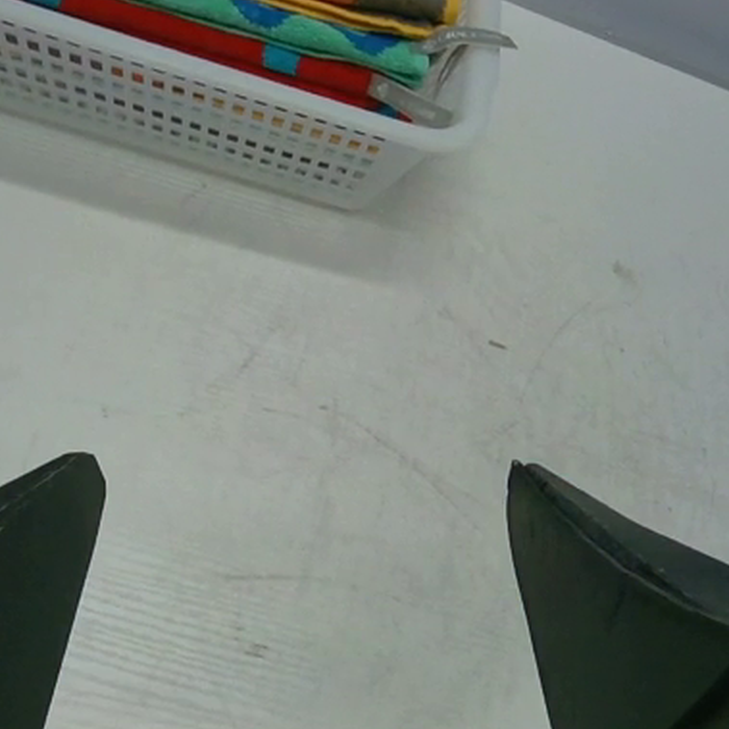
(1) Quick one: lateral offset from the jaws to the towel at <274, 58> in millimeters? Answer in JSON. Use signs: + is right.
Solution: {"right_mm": -29}
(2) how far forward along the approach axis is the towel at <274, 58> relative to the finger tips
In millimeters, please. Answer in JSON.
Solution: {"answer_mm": 318}
